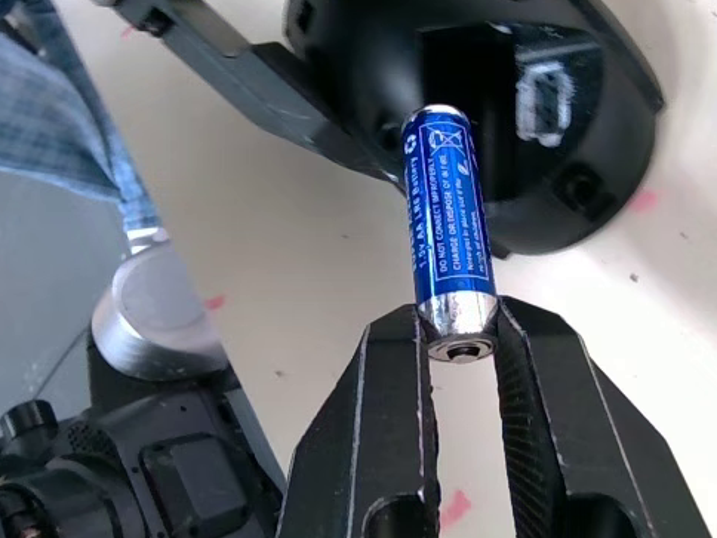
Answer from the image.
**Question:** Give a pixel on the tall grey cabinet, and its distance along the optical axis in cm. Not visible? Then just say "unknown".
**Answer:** unknown

